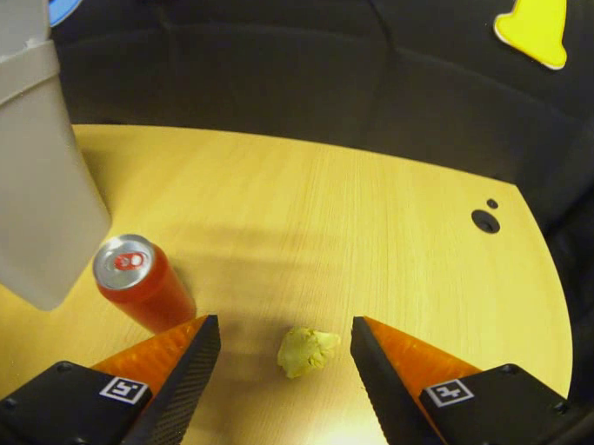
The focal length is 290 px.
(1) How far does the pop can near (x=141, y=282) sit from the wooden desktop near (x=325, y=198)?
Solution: It comes to 270 mm.
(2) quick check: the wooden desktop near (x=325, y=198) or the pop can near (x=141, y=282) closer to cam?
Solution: The nearer one is the pop can.
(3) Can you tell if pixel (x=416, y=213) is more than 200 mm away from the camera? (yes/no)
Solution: Yes
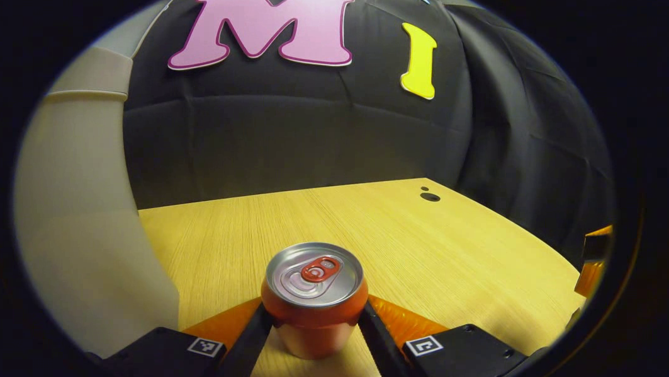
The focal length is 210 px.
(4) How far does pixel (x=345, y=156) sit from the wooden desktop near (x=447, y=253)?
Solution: It comes to 334 mm.
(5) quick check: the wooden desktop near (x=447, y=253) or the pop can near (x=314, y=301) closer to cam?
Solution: The nearer one is the pop can.
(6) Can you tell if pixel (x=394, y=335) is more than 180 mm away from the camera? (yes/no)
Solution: No
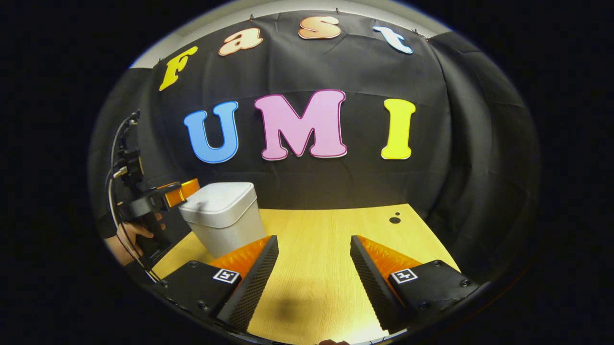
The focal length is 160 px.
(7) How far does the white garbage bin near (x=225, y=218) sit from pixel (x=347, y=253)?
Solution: It comes to 398 mm.
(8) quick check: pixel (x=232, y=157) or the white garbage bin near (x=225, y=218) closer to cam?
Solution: The nearer one is the white garbage bin near (x=225, y=218).
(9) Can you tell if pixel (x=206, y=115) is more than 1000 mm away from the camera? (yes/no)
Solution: No
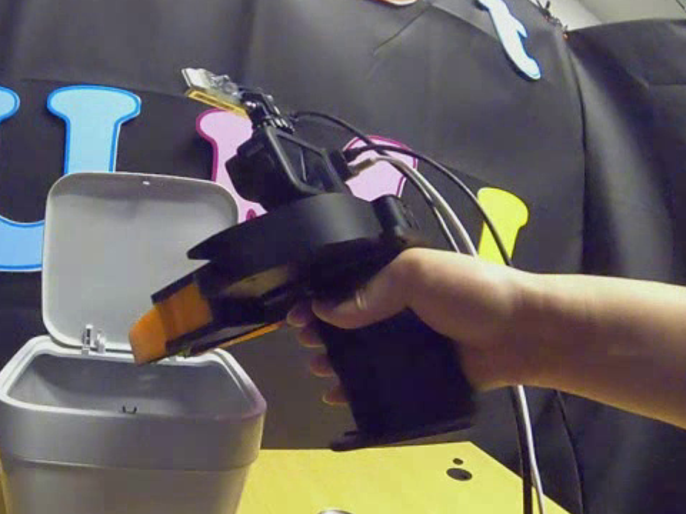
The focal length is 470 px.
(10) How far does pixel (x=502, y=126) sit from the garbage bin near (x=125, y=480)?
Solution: It comes to 920 mm.
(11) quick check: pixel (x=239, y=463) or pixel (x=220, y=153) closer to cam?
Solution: The nearer one is pixel (x=239, y=463).
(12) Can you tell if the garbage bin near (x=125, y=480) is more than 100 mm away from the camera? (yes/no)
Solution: Yes
